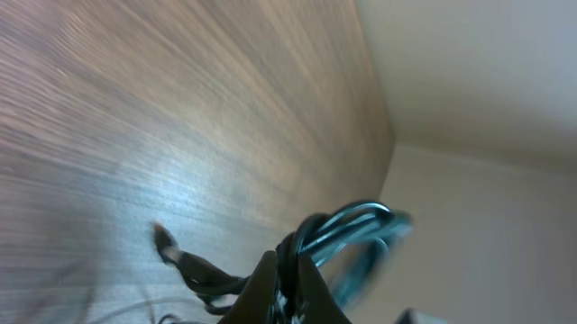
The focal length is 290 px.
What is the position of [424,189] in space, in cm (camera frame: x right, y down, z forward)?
(41.3, 8.2, 89.2)

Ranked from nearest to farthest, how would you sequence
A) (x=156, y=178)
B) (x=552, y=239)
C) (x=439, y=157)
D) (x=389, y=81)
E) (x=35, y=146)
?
(x=35, y=146) < (x=156, y=178) < (x=389, y=81) < (x=552, y=239) < (x=439, y=157)

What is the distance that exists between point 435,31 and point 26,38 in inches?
20.95

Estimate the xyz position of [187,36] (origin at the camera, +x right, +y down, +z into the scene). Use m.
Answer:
(-0.081, -0.101, 0.232)

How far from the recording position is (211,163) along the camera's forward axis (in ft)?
0.934

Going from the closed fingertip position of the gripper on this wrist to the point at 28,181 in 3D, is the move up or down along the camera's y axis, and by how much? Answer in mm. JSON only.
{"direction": "up", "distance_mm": 23}

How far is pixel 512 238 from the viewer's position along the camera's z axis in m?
0.765

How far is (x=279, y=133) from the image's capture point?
37.3 centimetres

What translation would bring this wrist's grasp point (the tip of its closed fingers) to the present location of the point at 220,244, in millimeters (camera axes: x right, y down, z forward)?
(-75, 57, 228)

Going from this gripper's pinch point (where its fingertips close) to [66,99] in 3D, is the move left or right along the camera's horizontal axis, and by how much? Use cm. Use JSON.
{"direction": "left", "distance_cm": 13.2}

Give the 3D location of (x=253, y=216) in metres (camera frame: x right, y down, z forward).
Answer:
(-0.044, 0.067, 0.366)

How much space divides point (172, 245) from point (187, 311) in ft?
0.287

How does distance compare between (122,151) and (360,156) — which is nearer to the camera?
(122,151)

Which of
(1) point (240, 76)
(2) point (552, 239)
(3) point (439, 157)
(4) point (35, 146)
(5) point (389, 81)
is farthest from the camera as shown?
(3) point (439, 157)

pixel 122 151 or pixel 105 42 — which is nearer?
pixel 105 42

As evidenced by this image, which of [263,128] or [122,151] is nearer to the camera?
[122,151]

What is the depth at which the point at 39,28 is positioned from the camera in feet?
0.510

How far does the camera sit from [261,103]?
0.329 metres

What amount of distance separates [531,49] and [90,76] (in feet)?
1.956

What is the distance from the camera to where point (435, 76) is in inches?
23.39

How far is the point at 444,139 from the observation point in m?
0.827

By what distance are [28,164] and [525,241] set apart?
986 millimetres

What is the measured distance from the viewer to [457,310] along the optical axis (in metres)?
0.759

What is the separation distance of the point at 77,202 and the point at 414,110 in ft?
2.396

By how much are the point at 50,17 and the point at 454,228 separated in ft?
3.070

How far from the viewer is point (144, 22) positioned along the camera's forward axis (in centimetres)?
20.1

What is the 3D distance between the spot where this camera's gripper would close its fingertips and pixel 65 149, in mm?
165
